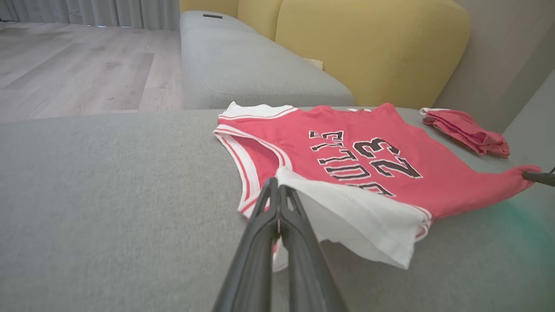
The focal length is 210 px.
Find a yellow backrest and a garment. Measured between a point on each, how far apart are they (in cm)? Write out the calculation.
Yellow backrest: at (388, 43), depth ≈ 68.9 cm
Garment: at (380, 180), depth ≈ 28.4 cm
Offset in the image plane ≈ 48.2 cm
Depth offset = 68.9 - 28.4 = 40.5 cm
Straight-line distance = sqrt(offset in the image plane^2 + depth offset^2) = sqrt(48.2^2 + 40.5^2) = 63.0 cm
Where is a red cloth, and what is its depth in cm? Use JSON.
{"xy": [453, 121], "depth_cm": 44.5}
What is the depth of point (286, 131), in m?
0.34
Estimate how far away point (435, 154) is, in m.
0.37
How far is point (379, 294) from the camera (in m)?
0.18
